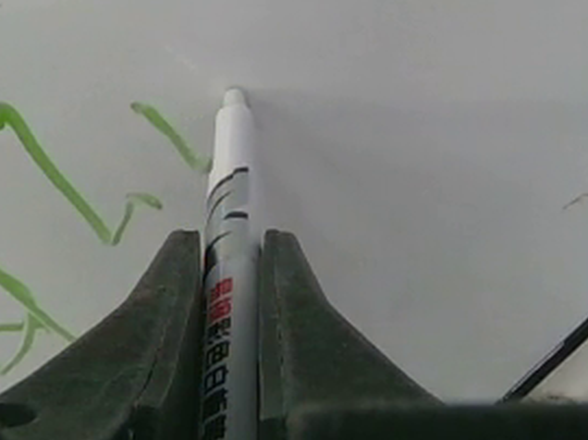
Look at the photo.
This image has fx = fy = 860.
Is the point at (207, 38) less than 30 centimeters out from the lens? Yes
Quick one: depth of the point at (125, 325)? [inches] 4 inches
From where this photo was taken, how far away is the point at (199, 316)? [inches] 4 inches
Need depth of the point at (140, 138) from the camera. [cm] 19 centimeters
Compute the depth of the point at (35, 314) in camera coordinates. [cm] 21 centimeters
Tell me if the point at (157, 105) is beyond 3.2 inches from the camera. Yes
